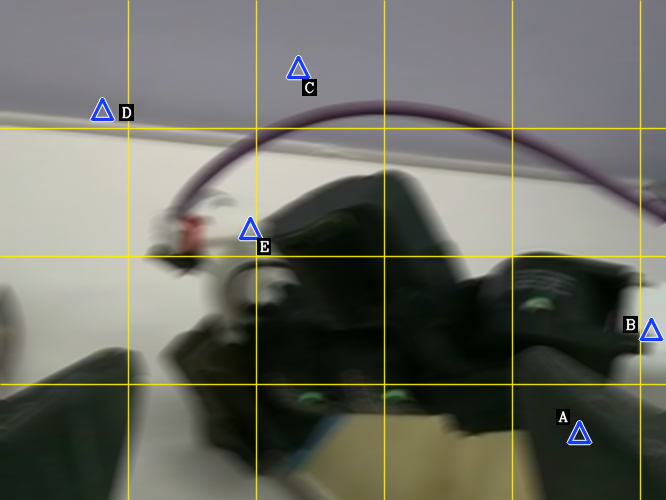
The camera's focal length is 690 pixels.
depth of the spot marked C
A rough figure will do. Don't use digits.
seven hundred thirty-two millimetres
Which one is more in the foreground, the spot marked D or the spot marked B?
the spot marked B
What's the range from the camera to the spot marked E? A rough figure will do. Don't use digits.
three hundred sixty-four millimetres
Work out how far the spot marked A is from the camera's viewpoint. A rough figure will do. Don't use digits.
one hundred seven millimetres
